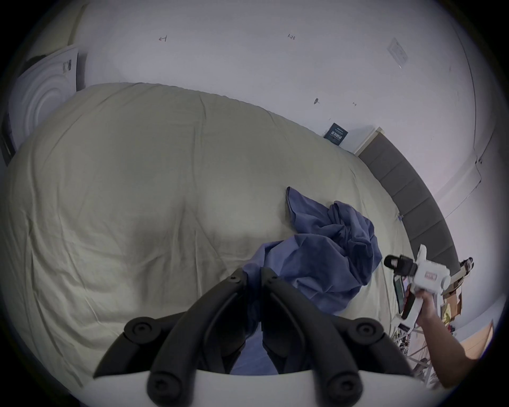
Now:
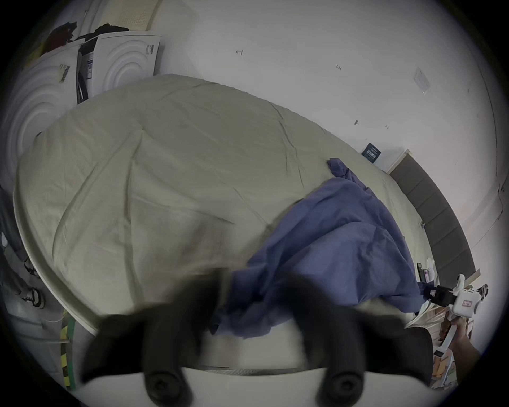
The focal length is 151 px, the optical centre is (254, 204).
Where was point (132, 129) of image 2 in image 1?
out of view
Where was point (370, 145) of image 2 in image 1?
[334, 125]
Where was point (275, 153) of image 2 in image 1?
[153, 217]
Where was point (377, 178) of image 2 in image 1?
[343, 173]
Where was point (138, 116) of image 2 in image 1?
out of view
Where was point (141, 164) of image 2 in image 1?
out of view
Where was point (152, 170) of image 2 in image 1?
out of view
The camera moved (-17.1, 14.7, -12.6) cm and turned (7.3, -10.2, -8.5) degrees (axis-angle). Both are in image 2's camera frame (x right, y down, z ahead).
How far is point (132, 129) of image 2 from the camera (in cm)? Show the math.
Same point in image 1: out of view, so can't triangulate
Estimated depth ≈ 22.7 cm
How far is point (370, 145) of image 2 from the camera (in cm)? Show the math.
Same point in image 1: (334, 125)
Lens distortion: too large to triangulate
Estimated depth ≈ 97.2 cm
